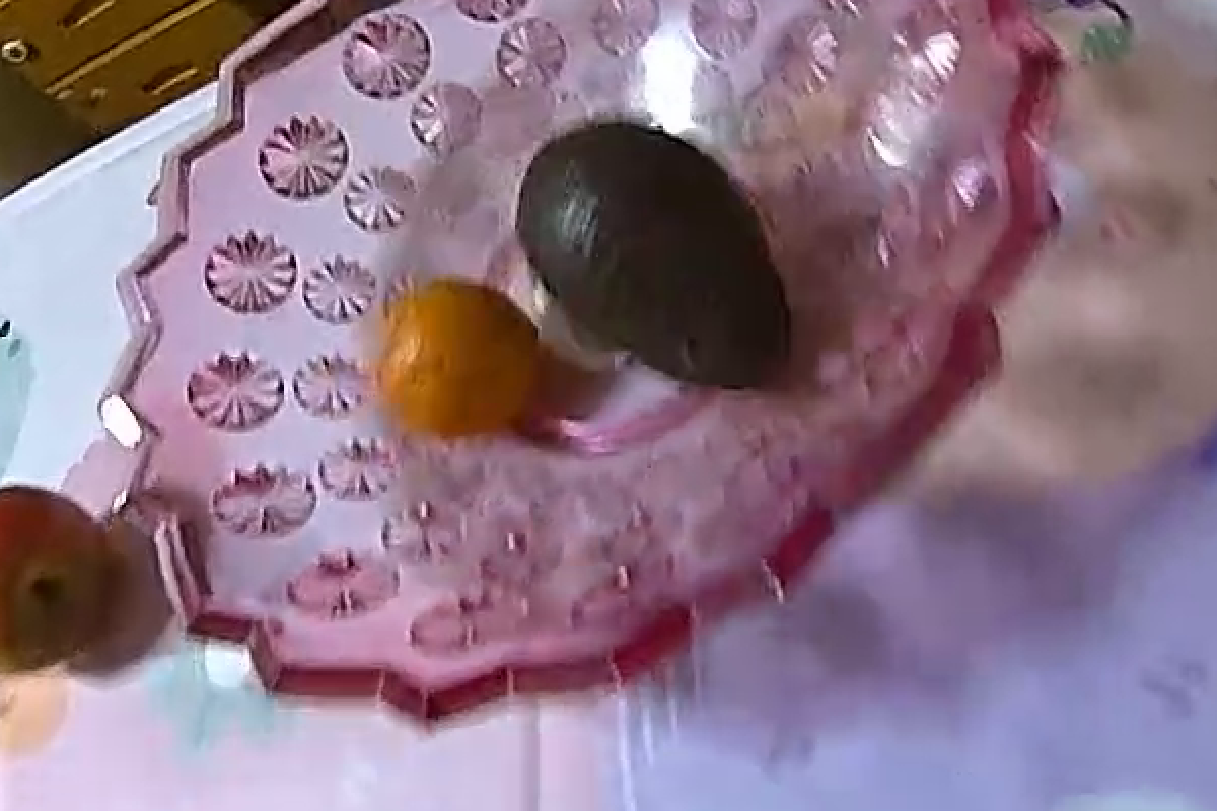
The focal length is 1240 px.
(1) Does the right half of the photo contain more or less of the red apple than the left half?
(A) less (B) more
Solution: A
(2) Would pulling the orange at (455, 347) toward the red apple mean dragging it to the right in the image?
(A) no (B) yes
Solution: A
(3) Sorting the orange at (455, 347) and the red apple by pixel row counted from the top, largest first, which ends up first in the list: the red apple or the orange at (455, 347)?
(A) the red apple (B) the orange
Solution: A
